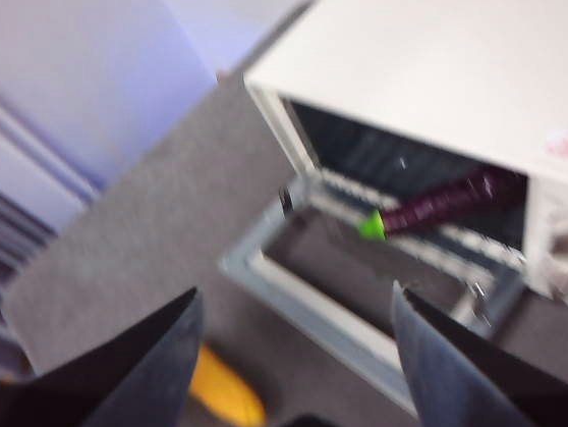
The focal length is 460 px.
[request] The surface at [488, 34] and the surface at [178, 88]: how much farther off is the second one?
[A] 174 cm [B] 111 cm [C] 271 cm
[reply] B
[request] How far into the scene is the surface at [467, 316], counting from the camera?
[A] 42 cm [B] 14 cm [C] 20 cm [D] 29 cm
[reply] A
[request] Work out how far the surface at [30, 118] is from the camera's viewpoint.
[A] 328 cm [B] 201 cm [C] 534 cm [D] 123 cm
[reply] D
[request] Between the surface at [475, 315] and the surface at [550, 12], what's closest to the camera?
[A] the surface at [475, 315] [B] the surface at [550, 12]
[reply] B
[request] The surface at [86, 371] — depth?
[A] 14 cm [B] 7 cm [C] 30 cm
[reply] B
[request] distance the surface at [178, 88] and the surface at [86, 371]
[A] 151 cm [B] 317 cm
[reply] A
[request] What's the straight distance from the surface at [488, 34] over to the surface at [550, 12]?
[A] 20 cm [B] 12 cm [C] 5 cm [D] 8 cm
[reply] C
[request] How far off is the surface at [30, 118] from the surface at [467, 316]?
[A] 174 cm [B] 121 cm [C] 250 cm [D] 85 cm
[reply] B
